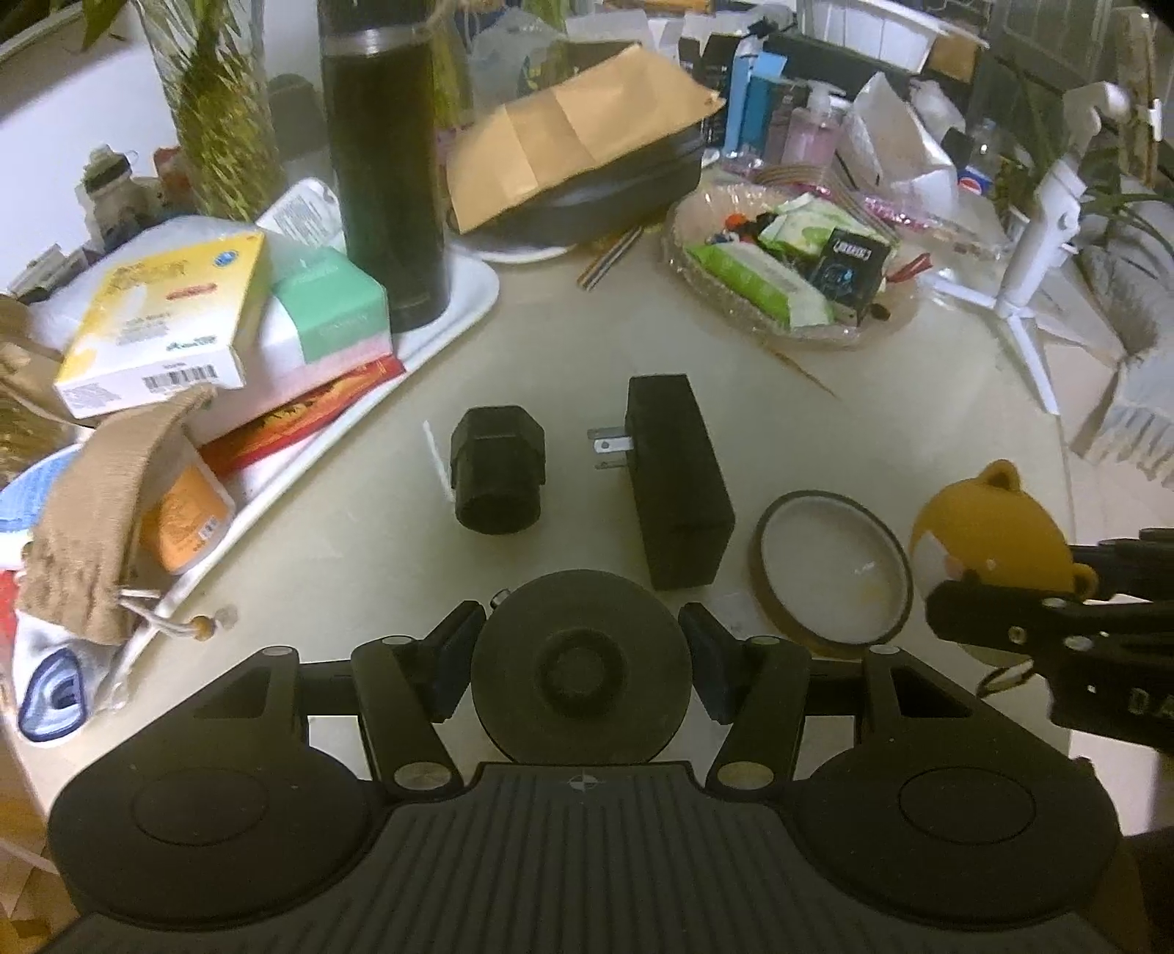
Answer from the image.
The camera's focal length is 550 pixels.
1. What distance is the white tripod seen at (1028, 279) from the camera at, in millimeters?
Approximately 349 mm.
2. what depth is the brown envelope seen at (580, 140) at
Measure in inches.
Somewhere near 12.8 in.
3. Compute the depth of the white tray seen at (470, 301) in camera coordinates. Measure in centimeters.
That's 34.7 cm.
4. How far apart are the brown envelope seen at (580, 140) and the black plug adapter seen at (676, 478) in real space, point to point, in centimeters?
It comes to 26.8 cm.
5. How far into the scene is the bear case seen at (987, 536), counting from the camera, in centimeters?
I'd say 13.2 cm.
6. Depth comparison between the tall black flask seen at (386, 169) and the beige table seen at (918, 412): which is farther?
Looks like the beige table.
